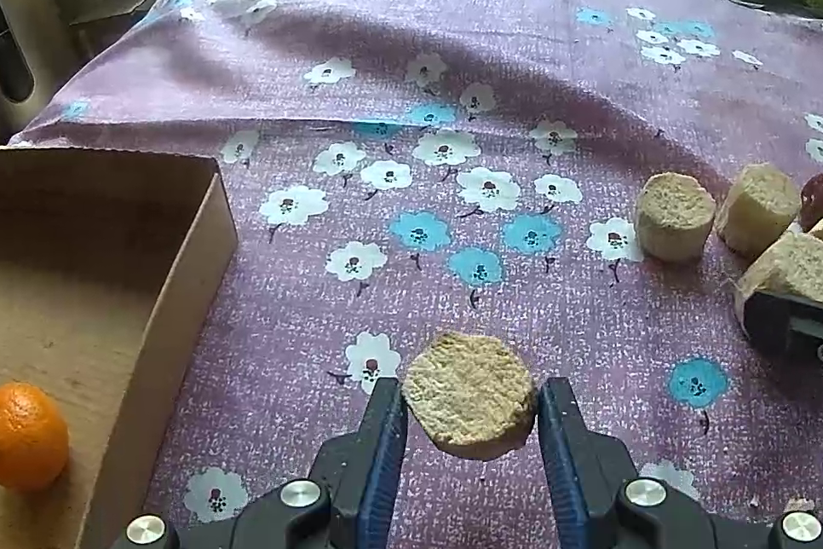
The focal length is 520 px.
Question: Measure the width of the pale round chunk at [472, 395] from the image. Use millimeters. Answer in JSON.
Answer: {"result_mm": 31}

Question: Compare the cardboard box with the flowered cloth: which one is closer to the camera? Answer in JSON.
Answer: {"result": "cardboard box"}

Question: Tell me the distance between the flowered cloth at [439, 95] and the cardboard box at [65, 271]. Use millimeters. Answer in JSON.
Answer: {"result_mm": 191}

